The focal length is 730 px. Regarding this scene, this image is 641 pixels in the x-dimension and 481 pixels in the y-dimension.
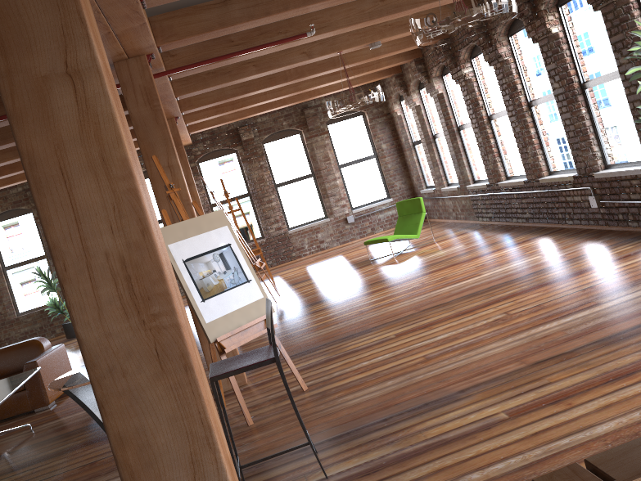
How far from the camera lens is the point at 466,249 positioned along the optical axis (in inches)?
405

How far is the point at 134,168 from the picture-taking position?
214 cm

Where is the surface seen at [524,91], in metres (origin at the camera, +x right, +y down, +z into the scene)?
(2.80, -2.05, 9.80)

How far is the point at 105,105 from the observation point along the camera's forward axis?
82.1 inches

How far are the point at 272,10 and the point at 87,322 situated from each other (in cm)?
497

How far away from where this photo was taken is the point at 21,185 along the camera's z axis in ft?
49.3

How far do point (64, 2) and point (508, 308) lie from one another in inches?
200

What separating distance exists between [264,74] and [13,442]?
5.26 m

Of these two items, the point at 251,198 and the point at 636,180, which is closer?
the point at 636,180

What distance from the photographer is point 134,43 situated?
590 centimetres

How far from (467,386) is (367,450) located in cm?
90

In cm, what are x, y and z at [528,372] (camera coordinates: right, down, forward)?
(132, 84, 466)

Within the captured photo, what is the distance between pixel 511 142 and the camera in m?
10.8

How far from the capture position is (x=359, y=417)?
15.8 feet

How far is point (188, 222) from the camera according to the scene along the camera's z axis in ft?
18.8

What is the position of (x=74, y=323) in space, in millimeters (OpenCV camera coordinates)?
(-703, 235, 2100)

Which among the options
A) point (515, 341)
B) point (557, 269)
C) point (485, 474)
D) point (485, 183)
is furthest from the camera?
point (485, 183)

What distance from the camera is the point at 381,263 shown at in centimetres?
1153

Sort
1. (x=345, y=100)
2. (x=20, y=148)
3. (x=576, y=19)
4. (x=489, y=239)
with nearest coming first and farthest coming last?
1. (x=20, y=148)
2. (x=576, y=19)
3. (x=345, y=100)
4. (x=489, y=239)

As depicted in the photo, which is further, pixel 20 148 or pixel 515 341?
pixel 515 341

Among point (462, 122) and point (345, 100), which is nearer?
point (345, 100)

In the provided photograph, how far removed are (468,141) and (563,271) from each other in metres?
5.70

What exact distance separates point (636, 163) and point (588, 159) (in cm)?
75
